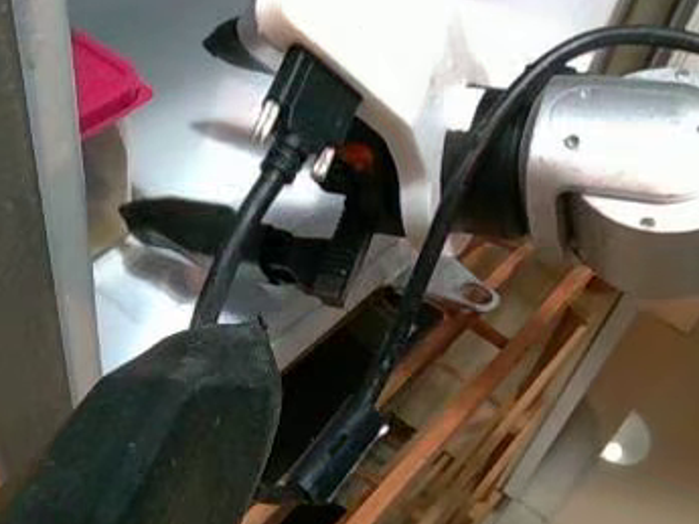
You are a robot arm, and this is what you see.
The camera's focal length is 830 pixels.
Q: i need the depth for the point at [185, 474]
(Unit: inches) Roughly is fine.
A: About 3 in
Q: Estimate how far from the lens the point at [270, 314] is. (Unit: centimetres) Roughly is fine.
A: About 30 cm
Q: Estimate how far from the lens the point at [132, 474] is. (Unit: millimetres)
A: About 67 mm
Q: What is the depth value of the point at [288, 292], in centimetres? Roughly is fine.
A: About 31 cm
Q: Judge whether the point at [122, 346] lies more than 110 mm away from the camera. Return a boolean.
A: True
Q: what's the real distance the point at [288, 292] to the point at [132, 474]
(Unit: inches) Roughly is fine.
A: About 10 in
